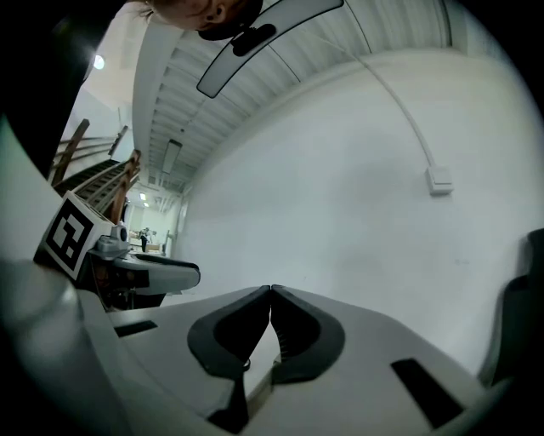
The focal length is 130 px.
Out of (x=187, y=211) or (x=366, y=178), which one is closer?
(x=366, y=178)

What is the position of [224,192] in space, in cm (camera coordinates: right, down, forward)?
(-48.0, -25.7, 123.5)

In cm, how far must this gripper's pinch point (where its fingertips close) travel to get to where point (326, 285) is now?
45.7

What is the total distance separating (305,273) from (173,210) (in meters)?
4.328

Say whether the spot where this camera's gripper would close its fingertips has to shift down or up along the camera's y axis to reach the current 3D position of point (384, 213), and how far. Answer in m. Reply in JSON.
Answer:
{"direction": "up", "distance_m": 0.071}

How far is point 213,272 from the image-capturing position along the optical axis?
1.028 m

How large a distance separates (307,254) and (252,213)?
0.472m

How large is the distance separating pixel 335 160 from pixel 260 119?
3.661 feet

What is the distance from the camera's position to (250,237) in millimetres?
813

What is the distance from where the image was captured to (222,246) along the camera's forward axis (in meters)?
1.019

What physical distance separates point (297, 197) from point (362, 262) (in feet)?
1.377

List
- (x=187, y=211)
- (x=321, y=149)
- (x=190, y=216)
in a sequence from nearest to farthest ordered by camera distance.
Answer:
(x=321, y=149)
(x=190, y=216)
(x=187, y=211)

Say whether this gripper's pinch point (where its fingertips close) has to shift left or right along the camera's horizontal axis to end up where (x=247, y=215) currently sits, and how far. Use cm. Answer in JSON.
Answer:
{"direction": "left", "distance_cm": 16.5}

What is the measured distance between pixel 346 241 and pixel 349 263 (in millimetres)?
84

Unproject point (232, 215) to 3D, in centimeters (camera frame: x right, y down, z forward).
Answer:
(-32.8, -2.0, 102.4)

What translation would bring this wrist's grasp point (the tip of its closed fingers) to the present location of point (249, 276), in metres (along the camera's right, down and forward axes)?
(-0.132, 0.298, 0.625)

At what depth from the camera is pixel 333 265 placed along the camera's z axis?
45.3 cm

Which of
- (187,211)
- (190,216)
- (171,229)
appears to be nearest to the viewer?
(190,216)

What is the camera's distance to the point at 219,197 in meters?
1.294

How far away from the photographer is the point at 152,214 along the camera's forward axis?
367.6 cm

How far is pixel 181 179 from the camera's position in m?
2.863

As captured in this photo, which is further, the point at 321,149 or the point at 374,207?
the point at 321,149

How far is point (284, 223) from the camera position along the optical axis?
66.1 centimetres

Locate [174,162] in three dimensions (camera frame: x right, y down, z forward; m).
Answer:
(-1.799, -1.033, 1.915)

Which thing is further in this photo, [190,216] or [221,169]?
[190,216]

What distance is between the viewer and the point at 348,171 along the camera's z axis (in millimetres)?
494

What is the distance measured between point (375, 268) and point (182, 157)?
336.0 cm
